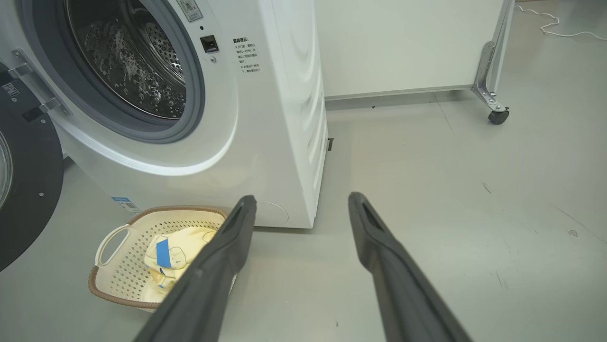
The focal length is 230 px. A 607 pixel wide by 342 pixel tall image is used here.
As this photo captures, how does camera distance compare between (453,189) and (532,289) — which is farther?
(453,189)

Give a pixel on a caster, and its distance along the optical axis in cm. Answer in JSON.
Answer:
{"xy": [498, 114], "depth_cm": 79.5}

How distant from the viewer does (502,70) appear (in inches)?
43.69

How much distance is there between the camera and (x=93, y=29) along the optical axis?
47.0 cm

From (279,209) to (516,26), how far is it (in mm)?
2070

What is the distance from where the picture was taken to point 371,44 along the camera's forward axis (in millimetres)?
857

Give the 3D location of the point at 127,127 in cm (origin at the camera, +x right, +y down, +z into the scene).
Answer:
(-36.6, -9.0, 49.1)

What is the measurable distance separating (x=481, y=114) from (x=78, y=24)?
1.191 m

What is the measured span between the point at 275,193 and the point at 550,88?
1.222 m

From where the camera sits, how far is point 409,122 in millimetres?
920

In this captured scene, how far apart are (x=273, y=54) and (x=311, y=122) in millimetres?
258

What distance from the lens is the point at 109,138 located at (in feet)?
1.713

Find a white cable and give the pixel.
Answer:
(567,35)

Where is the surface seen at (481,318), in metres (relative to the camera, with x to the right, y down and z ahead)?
(0.328, 0.270, 0.420)

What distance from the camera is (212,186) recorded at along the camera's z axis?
54.5 centimetres

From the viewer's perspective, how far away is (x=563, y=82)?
0.946 meters

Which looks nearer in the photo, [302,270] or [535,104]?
[302,270]

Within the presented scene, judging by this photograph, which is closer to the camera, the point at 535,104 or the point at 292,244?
the point at 292,244

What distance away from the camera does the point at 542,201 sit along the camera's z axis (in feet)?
1.869

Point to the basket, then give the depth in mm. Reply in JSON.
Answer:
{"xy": [109, 294], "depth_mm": 456}
